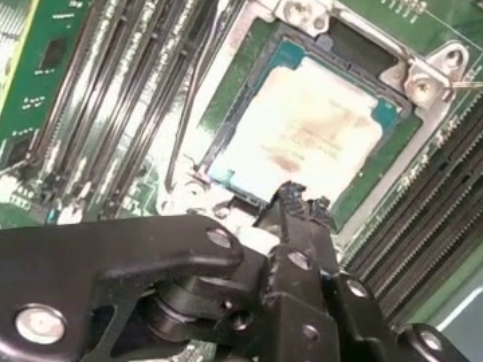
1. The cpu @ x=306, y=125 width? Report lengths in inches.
1.7 in
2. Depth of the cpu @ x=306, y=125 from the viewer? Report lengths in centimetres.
17.3 cm
